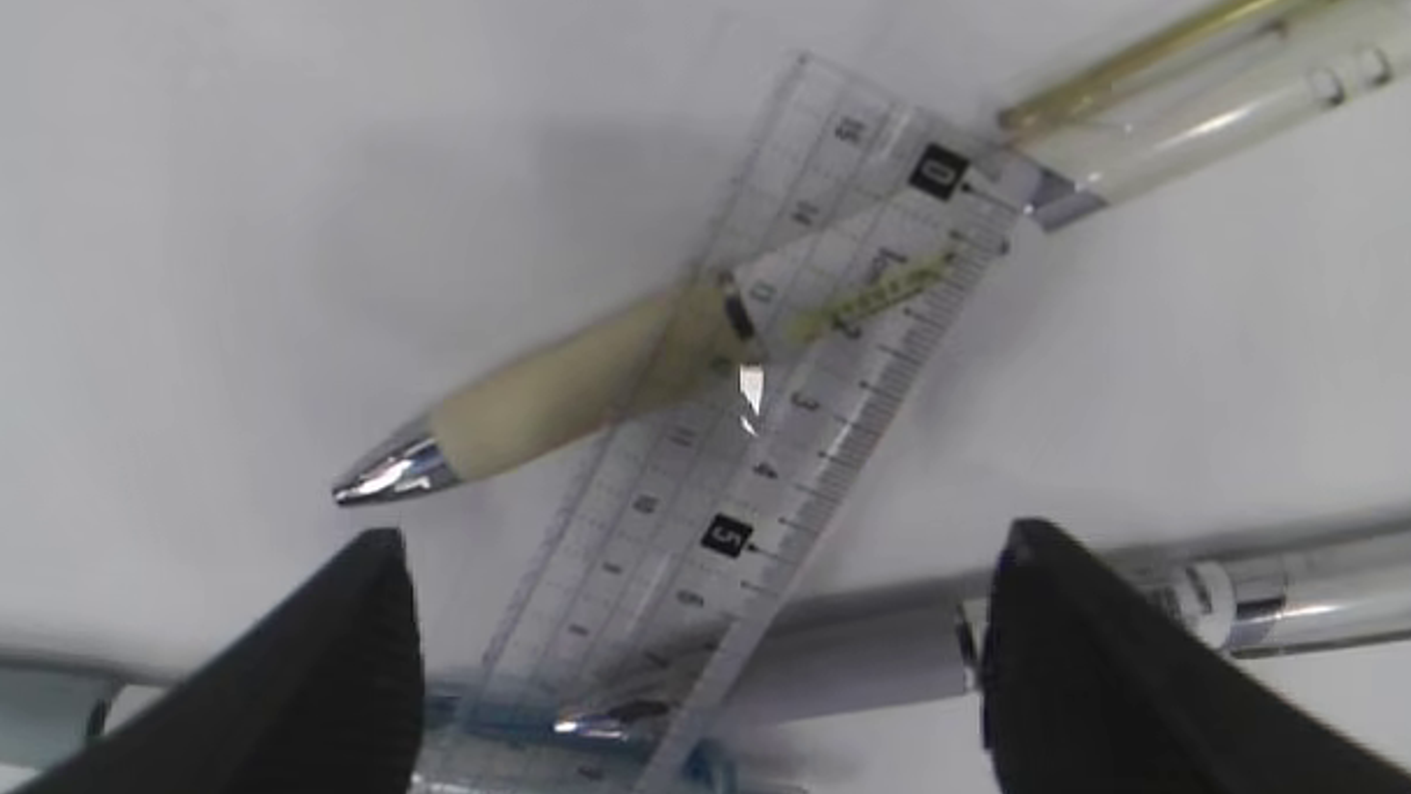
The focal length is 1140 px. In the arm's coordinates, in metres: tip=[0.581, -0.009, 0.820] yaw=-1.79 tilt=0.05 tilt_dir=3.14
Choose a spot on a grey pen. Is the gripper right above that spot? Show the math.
Grey pen: at (1261, 597)
Where the gripper would land: (694, 485)
Offset right in the picture ≈ 0.073 m
Offset up in the picture ≈ -0.021 m
Picture right, in the arm's axes = (cos(yaw), sin(yaw)) = (cos(-1.79), sin(-1.79)) = (-0.217, -0.976)
Picture up, in the arm's axes = (-sin(yaw), cos(yaw)) = (0.976, -0.217)
Move = offset right × picture right + offset up × picture up = 0.073 × (-0.217, -0.976) + (-0.021) × (0.976, -0.217) = (-0.036, -0.067) m
Goal = tip + move = (0.581, -0.009) + (-0.036, -0.067) = (0.545, -0.076) m
Distance to move = √((-0.036)² + (-0.067)²) = 0.076 m
Lined up (within 0.02 m)? 0.076 ≥ 0.02, so no
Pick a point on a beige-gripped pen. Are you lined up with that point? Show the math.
Beige-gripped pen: at (567, 388)
Where the gripper would land: (694, 485)
Offset right in the picture ≈ -0.015 m
Offset up in the picture ≈ 0.011 m
Picture right, in the arm's axes = (cos(yaw), sin(yaw)) = (cos(-1.79), sin(-1.79)) = (-0.217, -0.976)
Picture up, in the arm's axes = (-sin(yaw), cos(yaw)) = (0.976, -0.217)
Move = offset right × picture right + offset up × picture up = -0.015 × (-0.217, -0.976) + 0.011 × (0.976, -0.217) = (0.014, 0.012) m
Goal = tip + move = (0.581, -0.009) + (0.014, 0.012) = (0.595, 0.003) m
Distance to move = √(0.014² + 0.012²) = 0.018 m
Lined up (within 0.02 m)? 0.018 < 0.02, so yes
